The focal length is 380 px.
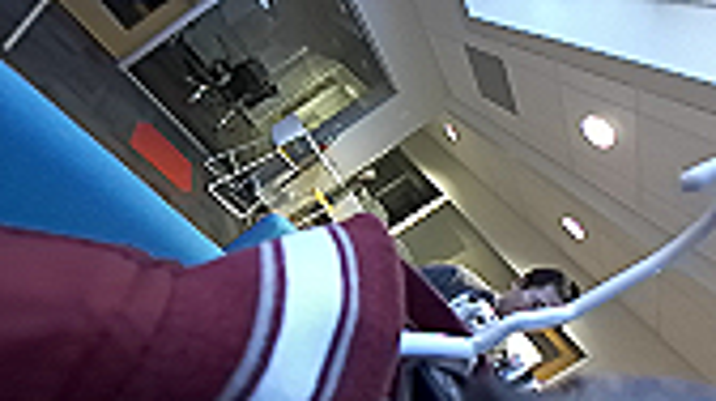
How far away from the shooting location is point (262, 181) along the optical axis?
12.527ft

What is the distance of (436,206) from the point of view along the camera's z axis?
4.818 m

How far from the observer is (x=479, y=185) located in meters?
4.494

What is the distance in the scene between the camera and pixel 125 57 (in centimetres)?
346.8

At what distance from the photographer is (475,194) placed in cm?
447.0
